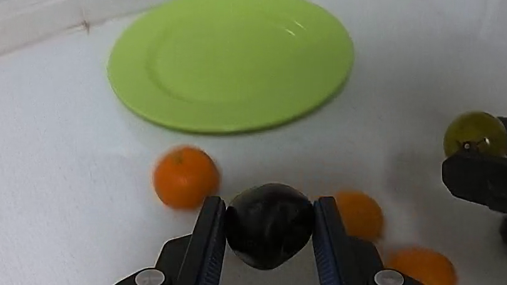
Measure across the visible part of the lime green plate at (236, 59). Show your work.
Physical span ≈ 21.6 cm
Opposite edges: (106, 72), (353, 49)
Apparent span = √((353 − 106)² + (72 − 49)²) = 248 px
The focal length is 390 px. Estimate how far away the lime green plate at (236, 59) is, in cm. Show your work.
Depth = focal length × physical span ÷ apparent span = 390 × 21.6 ÷ 248 = 34.0 cm
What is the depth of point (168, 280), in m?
0.07
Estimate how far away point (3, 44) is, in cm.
37.7
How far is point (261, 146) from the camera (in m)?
0.28
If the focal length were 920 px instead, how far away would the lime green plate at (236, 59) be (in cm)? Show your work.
Depth = focal length × physical span ÷ apparent span = 920 × 21.6 ÷ 248 = 80.1 cm
